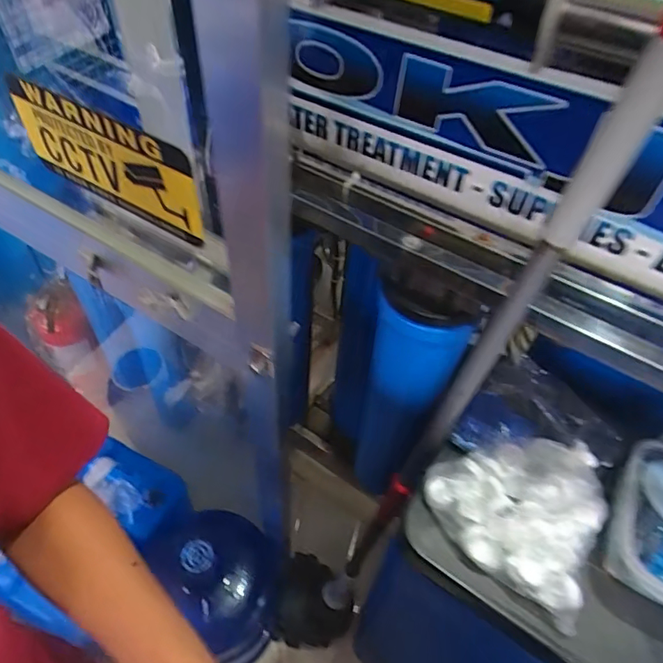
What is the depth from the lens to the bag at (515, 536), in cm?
56.7
